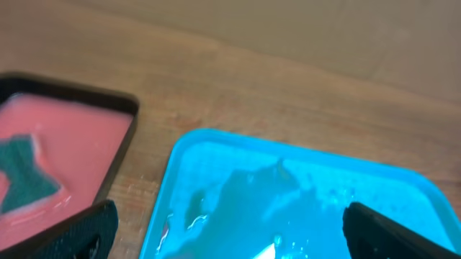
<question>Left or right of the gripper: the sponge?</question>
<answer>left</answer>
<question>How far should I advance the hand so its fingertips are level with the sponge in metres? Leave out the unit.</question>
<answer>0.111</answer>
